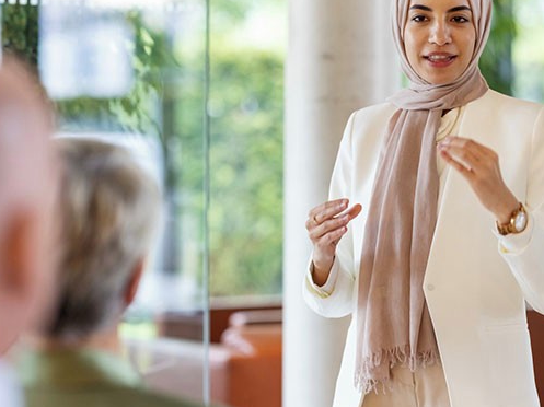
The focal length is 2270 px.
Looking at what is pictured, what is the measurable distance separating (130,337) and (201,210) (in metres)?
0.43

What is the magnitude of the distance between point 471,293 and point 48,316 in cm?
221

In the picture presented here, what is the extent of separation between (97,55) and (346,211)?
139 centimetres

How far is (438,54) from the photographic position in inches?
186

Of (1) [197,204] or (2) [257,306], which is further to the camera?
(2) [257,306]

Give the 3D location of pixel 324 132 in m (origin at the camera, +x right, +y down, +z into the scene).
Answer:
(0.15, -0.20, 6.43)

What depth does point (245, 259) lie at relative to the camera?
15.2 m

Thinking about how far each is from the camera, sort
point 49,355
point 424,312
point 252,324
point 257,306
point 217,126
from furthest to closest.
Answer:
point 217,126, point 257,306, point 252,324, point 424,312, point 49,355

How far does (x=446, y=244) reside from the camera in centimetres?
455

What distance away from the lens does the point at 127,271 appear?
2454 mm

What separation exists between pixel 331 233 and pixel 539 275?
1.52ft

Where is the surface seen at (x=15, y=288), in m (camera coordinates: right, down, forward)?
(-0.17, 0.06, 1.50)

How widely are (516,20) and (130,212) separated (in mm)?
12348

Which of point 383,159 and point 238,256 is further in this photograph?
point 238,256

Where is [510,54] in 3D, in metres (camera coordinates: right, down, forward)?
(1.53, -0.96, 14.62)

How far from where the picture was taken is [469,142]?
4173 mm

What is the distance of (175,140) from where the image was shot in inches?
238

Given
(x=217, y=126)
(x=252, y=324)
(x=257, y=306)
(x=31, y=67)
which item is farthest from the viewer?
(x=217, y=126)

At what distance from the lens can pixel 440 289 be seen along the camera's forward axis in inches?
178

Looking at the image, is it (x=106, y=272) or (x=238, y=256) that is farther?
(x=238, y=256)

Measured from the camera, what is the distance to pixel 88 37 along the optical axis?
18.9 feet

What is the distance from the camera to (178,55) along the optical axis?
234 inches

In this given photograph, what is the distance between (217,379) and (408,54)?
134 inches
